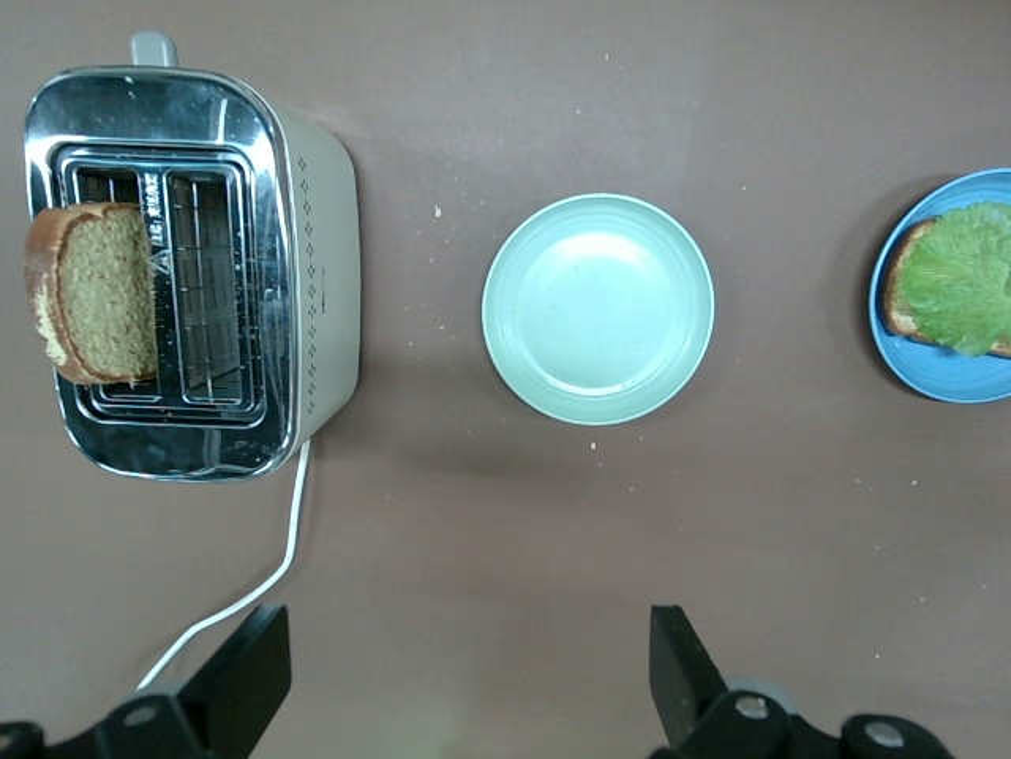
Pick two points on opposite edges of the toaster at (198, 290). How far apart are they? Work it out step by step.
Physical size: about 24.2 cm
Edge pixels: (183, 70), (211, 479)
Apparent size = sqrt((211 - 183)^2 + (479 - 70)^2) = 410 px
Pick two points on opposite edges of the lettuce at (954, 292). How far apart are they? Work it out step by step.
Physical size: about 11.7 cm
Edge pixels: (954, 211), (954, 350)
Apparent size = 350 - 211 = 139 px
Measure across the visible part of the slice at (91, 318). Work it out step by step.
Physical size: about 10.0 cm
Edge pixels: (83, 204), (96, 382)
Apparent size = sqrt((96 - 83)^2 + (382 - 204)^2) = 178 px
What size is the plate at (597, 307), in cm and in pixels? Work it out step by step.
Physical size: about 19.8 cm
Edge pixels: (482, 309), (713, 309)
Apparent size = 713 - 482 = 231 px
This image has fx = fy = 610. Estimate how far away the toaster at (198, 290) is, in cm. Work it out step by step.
Distance from the camera = focal length * physical size / apparent size = 610 * 24.2 / 410 = 36.0 cm
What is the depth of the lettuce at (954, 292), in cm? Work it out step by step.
Distance from the camera = focal length * physical size / apparent size = 610 * 11.7 / 139 = 51.3 cm
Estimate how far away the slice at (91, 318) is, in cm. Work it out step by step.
Distance from the camera = focal length * physical size / apparent size = 610 * 10.0 / 178 = 34.3 cm
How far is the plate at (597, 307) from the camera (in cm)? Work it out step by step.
Distance from the camera = focal length * physical size / apparent size = 610 * 19.8 / 231 = 52.3 cm
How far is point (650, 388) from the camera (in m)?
0.55
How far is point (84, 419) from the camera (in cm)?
38.3
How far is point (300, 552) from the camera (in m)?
0.61
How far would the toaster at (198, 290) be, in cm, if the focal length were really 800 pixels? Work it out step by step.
Distance from the camera = focal length * physical size / apparent size = 800 * 24.2 / 410 = 47.2 cm
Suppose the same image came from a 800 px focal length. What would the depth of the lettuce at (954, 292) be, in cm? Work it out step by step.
Distance from the camera = focal length * physical size / apparent size = 800 * 11.7 / 139 = 67.3 cm
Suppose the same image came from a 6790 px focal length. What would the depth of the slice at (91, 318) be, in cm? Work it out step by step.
Distance from the camera = focal length * physical size / apparent size = 6790 * 10.0 / 178 = 381.5 cm
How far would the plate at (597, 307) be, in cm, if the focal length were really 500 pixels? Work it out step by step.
Distance from the camera = focal length * physical size / apparent size = 500 * 19.8 / 231 = 42.9 cm
